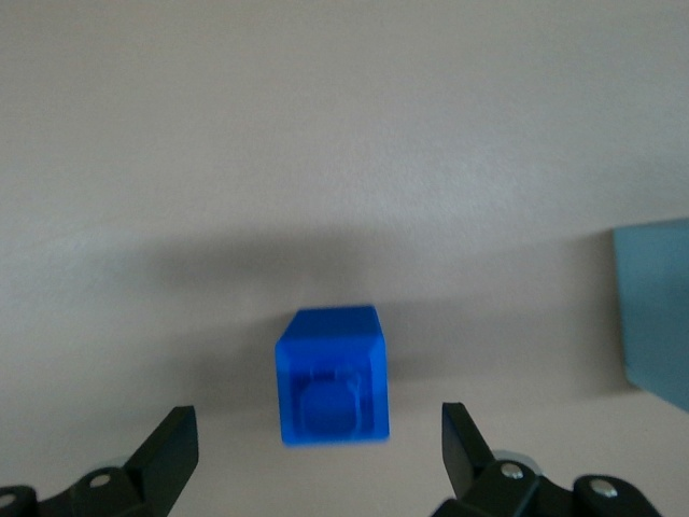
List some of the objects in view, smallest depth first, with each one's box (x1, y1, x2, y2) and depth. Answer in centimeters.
- blue plastic cube: [276, 306, 390, 446], 16.9 cm
- blue plastic cube: [614, 220, 689, 410], 20.2 cm

